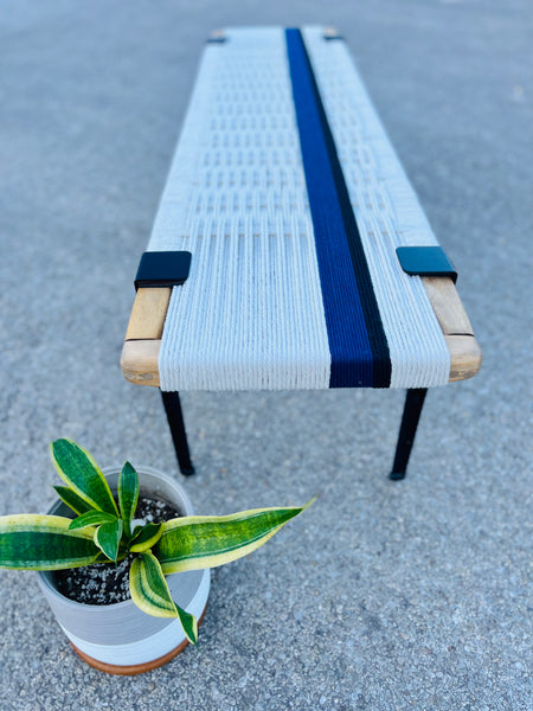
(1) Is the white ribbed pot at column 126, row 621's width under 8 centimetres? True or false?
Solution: False
